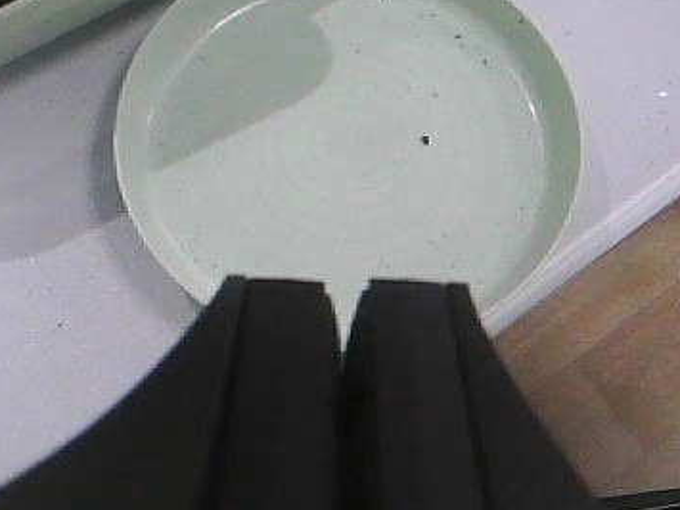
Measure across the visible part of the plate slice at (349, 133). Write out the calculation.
Actual span ~ 18.4 cm
Edges: (124, 86), (577, 182)
Span in pixels = sqrt((577 - 124)**2 + (182 - 86)**2) = 463 px
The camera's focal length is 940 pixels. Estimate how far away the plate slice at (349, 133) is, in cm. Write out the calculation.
Depth = focal length * actual span / span in pixels = 940 * 18.4 / 463 = 37.4 cm
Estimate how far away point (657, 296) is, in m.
1.187
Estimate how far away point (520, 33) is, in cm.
40.2
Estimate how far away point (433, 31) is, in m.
0.413
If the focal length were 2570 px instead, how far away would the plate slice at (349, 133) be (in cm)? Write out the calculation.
Depth = focal length * actual span / span in pixels = 2570 * 18.4 / 463 = 102.1 cm
